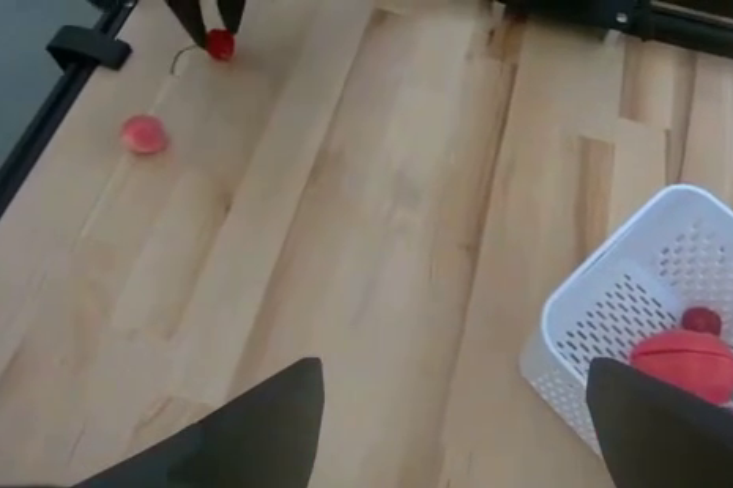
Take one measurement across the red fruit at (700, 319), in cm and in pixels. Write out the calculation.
True size ≈ 2.4 cm
Edge pixels: (683, 316), (720, 323)
Size in pixels = sqrt((720 - 683)^2 + (323 - 316)^2) = 38 px
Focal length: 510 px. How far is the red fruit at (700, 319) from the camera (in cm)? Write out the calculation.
Depth = focal length * true size / size in pixels = 510 * 2.4 / 38 = 32.2 cm
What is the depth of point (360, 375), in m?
0.333
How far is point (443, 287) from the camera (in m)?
0.361
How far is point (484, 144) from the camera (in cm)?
41.0
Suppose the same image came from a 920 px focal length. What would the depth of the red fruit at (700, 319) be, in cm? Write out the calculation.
Depth = focal length * true size / size in pixels = 920 * 2.4 / 38 = 58.1 cm
